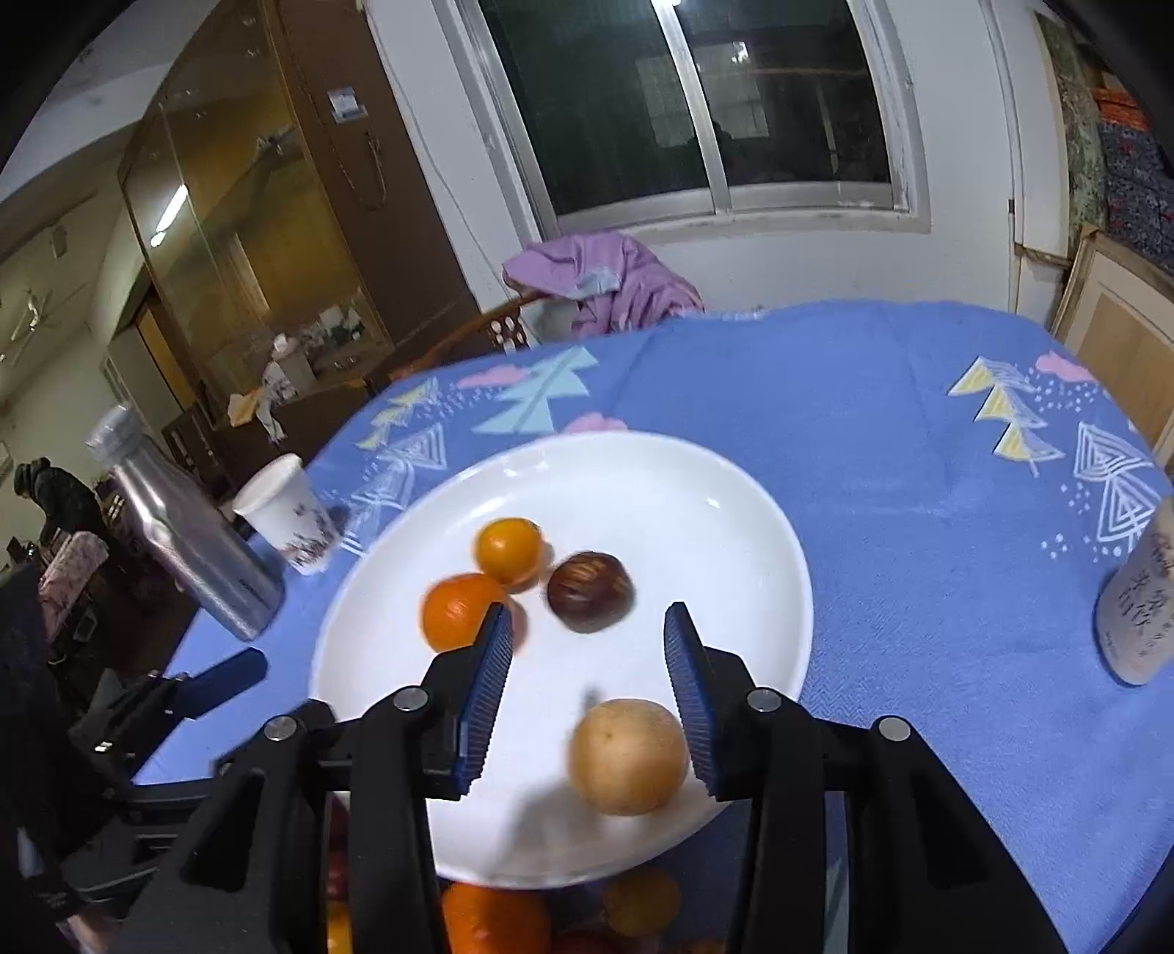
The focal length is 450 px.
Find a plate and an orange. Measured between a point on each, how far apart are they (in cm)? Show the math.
Plate: pixel (690, 525), depth ≈ 23.7 cm
Orange: pixel (507, 551), depth ≈ 22.8 cm
Difference in the image plane ≈ 9.7 cm
Depth difference = 23.7 - 22.8 = 0.9 cm
Total distance = √(difference in the image plane² + depth difference²) = √(9.7² + 0.9²) = 9.7 cm
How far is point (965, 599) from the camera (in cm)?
16.3
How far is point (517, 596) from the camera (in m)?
0.245
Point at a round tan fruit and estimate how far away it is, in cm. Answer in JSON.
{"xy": [629, 756], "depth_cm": 13.3}
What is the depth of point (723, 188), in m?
0.991
